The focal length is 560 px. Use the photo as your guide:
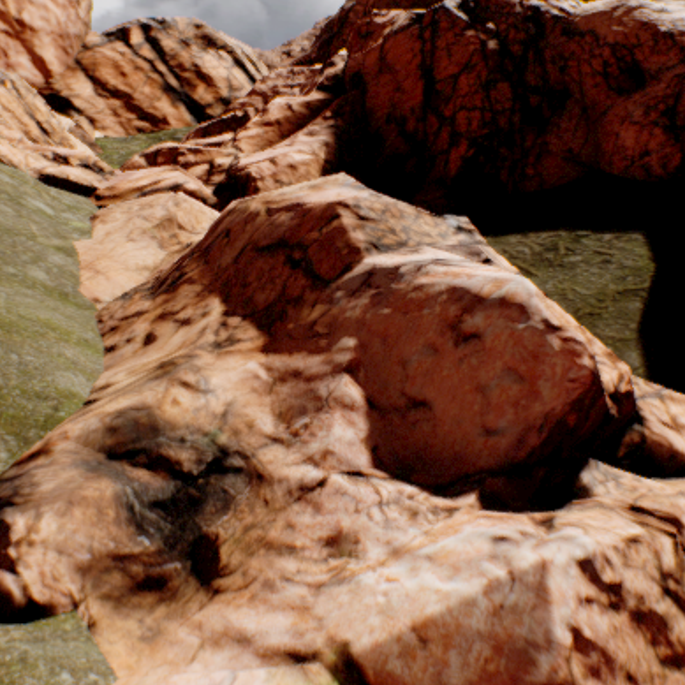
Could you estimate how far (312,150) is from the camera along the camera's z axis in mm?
27553

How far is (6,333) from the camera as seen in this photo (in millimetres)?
11312

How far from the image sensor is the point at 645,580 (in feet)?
24.1

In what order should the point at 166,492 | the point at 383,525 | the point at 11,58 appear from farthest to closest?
the point at 11,58 → the point at 166,492 → the point at 383,525

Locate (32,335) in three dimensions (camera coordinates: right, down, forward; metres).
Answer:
(-6.61, -0.19, 11.74)

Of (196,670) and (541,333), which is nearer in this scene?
(196,670)

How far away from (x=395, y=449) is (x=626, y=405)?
4896mm

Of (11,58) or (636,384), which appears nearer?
(636,384)

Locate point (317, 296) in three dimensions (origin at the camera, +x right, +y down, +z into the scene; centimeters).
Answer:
(-52, -99, 1154)

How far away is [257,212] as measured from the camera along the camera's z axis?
45.9 ft

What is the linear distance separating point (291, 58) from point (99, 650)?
219 feet

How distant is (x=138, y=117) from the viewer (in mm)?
45051

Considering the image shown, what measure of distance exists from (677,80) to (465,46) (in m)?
9.97

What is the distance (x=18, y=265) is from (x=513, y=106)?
23.6 metres

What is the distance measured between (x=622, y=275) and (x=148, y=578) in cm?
1789

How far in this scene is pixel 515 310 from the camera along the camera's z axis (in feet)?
30.3

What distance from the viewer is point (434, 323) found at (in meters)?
9.85

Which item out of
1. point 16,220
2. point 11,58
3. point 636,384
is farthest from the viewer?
point 11,58

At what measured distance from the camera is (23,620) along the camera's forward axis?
279 inches

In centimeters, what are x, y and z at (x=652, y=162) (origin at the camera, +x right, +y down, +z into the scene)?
(1325, -780, 2408)

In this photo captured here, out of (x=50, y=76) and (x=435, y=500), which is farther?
(x=50, y=76)

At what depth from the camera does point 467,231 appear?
43.1 feet

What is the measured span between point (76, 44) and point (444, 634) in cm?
5361
